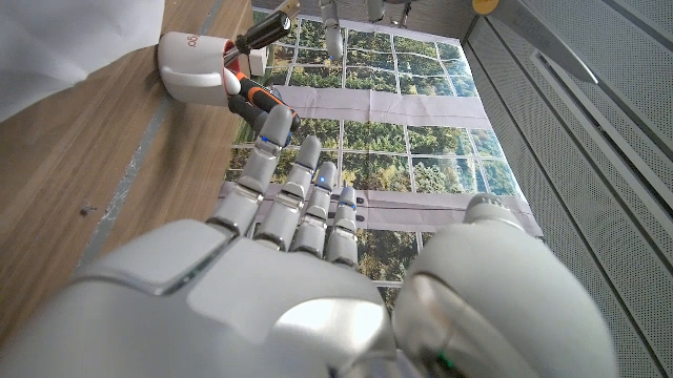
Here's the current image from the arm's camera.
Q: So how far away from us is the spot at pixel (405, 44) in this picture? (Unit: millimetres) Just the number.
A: 991
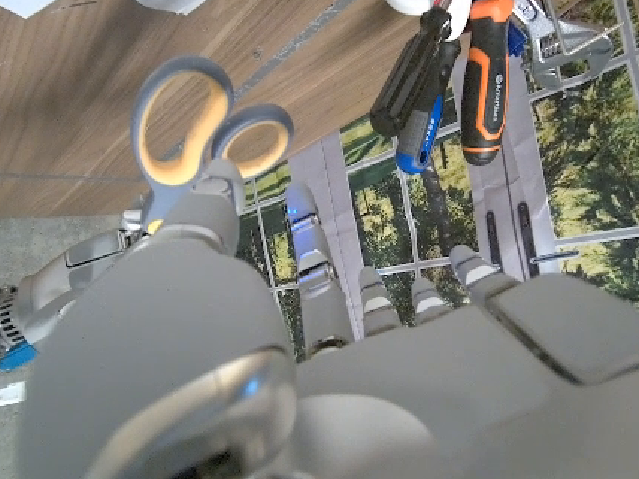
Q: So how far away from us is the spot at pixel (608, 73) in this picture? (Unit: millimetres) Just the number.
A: 409
